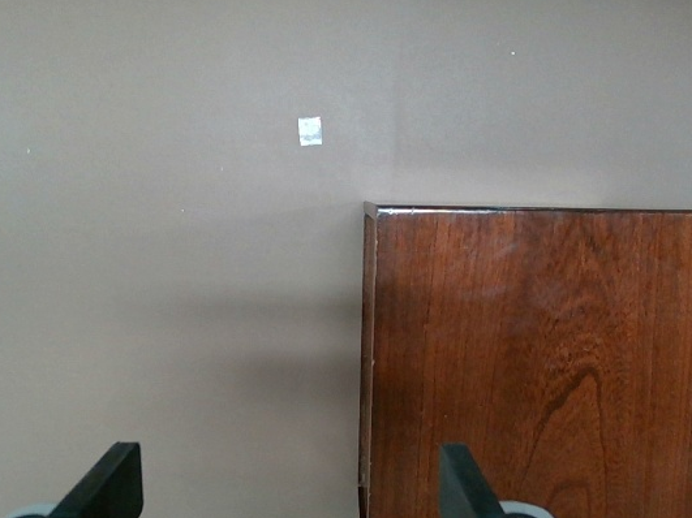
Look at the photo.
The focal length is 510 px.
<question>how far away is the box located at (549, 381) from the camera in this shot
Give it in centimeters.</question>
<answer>Looks like 36.9 centimeters.</answer>
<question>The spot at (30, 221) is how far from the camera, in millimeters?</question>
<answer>That's 553 millimeters.</answer>
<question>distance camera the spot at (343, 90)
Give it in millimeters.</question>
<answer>Maybe 543 millimeters.</answer>
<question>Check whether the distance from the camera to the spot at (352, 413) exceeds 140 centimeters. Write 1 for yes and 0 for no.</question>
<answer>0</answer>
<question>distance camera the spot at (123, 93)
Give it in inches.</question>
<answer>I'd estimate 21.2 inches.</answer>
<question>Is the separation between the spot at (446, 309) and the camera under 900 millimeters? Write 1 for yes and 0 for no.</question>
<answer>1</answer>
